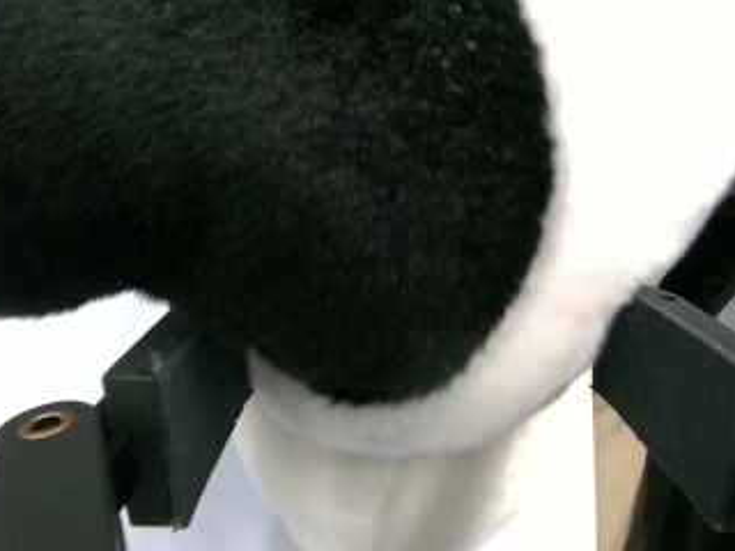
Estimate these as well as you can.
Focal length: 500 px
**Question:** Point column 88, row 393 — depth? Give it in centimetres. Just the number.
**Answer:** 22.6

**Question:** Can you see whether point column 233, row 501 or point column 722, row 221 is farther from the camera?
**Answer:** point column 722, row 221

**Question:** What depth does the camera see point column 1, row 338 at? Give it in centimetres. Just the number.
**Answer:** 23.7

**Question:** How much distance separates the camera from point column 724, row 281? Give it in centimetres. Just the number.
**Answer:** 43.3

